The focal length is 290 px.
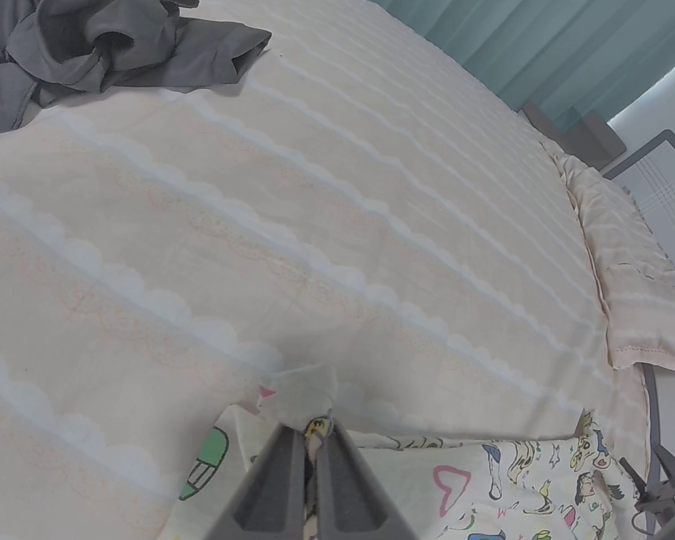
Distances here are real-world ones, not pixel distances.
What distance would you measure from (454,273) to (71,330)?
0.29m

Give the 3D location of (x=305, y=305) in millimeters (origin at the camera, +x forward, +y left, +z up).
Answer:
(176, 19, -22)

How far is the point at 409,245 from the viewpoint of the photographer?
24.6 cm

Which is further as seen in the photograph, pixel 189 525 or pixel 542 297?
pixel 542 297

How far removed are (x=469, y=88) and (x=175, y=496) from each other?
3.108 feet

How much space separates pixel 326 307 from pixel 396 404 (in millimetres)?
78

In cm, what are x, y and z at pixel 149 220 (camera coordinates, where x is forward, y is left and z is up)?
(14.9, 11.1, 3.0)

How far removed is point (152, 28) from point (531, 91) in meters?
1.55

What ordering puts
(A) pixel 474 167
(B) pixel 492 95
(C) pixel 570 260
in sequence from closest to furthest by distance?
(A) pixel 474 167
(C) pixel 570 260
(B) pixel 492 95

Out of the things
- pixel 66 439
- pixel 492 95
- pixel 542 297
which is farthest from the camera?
pixel 492 95

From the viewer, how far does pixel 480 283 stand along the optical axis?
0.28m

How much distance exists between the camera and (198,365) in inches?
5.21

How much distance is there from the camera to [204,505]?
0.10m

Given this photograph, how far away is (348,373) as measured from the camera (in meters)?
0.17

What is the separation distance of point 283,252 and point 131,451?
5.53 inches

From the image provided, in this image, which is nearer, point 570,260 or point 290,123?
point 290,123

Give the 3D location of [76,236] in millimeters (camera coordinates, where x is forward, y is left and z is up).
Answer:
(123, 145, 19)

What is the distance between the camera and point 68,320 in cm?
10.7

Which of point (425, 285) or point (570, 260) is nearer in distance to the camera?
point (425, 285)

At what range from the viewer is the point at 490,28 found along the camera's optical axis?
2.948 feet

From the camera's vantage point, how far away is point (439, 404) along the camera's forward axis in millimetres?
192

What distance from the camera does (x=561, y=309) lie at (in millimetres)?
359

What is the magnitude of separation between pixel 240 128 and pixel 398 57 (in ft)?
1.61
